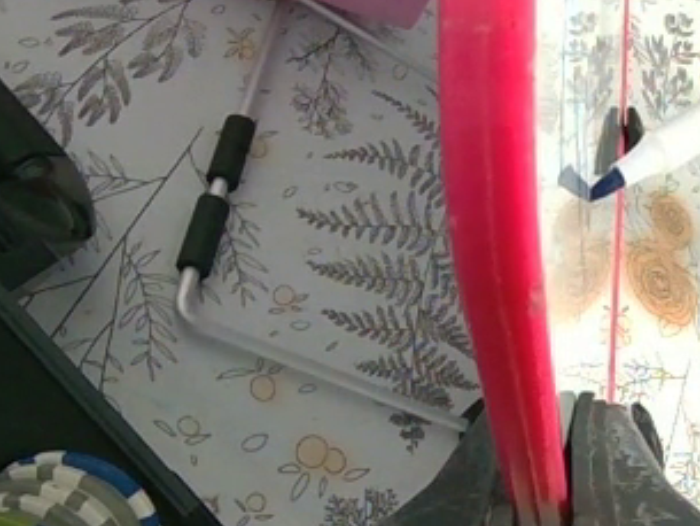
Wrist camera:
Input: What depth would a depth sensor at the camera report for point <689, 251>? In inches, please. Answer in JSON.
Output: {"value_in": 17.5}
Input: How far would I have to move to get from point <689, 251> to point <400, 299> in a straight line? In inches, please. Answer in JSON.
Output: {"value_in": 6.8}
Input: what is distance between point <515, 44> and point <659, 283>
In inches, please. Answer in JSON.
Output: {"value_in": 15.1}
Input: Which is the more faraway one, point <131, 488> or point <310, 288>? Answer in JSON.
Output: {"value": "point <310, 288>"}
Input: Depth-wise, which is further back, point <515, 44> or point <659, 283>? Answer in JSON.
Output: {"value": "point <659, 283>"}
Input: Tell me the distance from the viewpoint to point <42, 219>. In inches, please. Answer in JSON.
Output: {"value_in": 10.5}
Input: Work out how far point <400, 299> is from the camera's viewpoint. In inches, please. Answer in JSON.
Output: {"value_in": 13.6}
